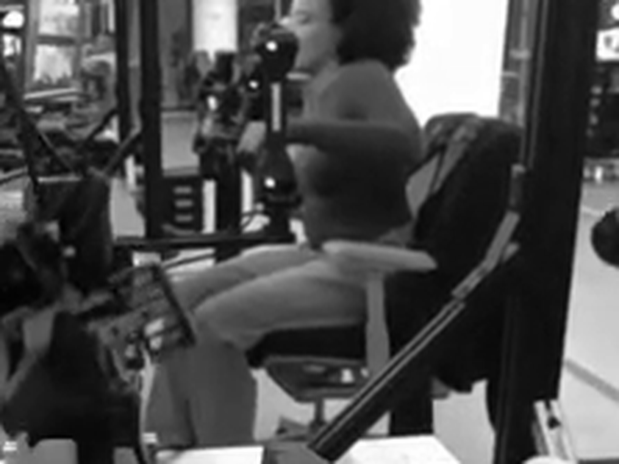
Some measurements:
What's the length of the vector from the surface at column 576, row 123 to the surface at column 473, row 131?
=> 147.0 cm
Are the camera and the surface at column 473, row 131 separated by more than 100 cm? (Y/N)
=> Y
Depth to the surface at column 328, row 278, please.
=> 201.2 cm
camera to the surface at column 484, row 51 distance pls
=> 406.9 cm
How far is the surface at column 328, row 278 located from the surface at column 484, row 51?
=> 231.4 cm
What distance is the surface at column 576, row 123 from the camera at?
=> 73.8 cm
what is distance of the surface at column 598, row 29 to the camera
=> 72.5 cm
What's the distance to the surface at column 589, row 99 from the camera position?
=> 73.6 cm
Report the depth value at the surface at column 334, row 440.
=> 74.0 cm
